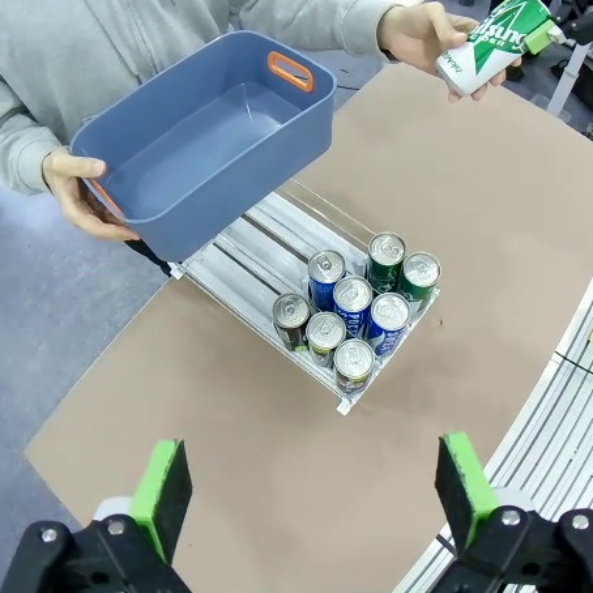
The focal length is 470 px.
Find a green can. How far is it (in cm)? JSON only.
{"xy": [385, 250], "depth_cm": 63.0}
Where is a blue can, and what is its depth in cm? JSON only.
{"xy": [388, 311], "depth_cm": 59.6}
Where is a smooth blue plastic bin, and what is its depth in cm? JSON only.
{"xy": [224, 126], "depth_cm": 59.2}
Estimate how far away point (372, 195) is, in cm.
82.7
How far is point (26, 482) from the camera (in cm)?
146.0
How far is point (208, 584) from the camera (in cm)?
59.9
